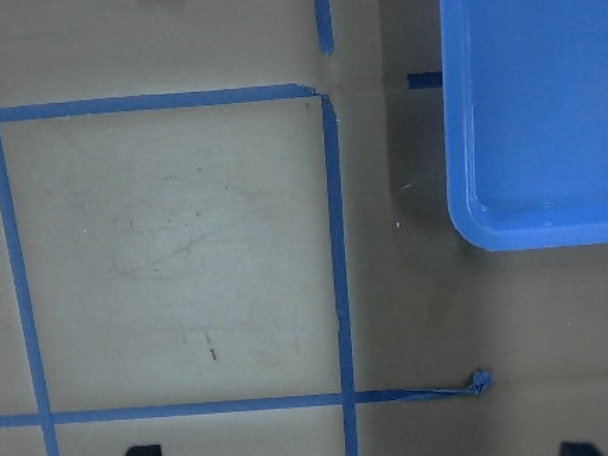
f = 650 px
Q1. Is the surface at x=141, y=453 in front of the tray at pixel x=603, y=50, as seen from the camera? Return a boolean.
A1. true

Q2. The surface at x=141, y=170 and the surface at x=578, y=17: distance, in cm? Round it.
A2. 32

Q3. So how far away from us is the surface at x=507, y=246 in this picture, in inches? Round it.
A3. 18

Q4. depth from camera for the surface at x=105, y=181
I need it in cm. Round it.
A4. 47

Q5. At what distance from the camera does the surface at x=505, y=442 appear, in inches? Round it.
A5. 20

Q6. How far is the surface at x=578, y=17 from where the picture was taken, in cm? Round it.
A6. 43

